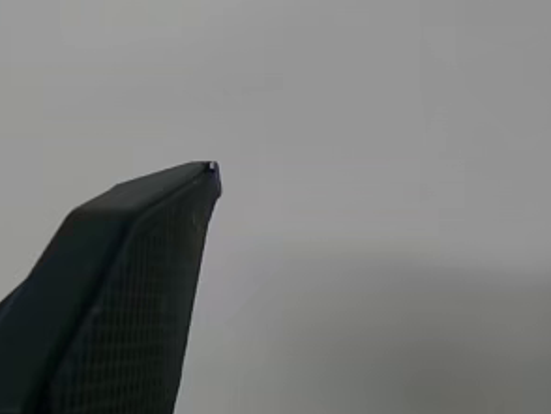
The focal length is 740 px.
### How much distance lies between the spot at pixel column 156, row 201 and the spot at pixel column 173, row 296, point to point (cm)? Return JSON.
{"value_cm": 1.1}

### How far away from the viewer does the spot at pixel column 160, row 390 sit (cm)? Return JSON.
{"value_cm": 8.4}

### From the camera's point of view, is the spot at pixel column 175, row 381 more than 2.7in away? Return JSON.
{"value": true}

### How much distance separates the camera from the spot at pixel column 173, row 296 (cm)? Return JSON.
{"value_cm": 8.7}

